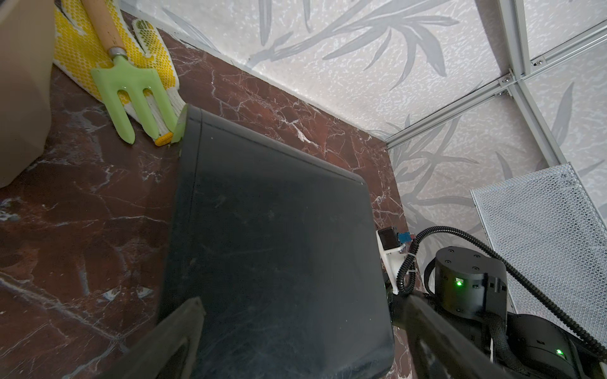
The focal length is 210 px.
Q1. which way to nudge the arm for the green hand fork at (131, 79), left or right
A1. Left, I think.

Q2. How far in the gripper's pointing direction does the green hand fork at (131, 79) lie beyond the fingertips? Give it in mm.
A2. 238 millimetres ahead.

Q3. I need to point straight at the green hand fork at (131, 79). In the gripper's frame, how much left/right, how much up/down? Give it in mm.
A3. Shift 217 millimetres to the left and 82 millimetres up.

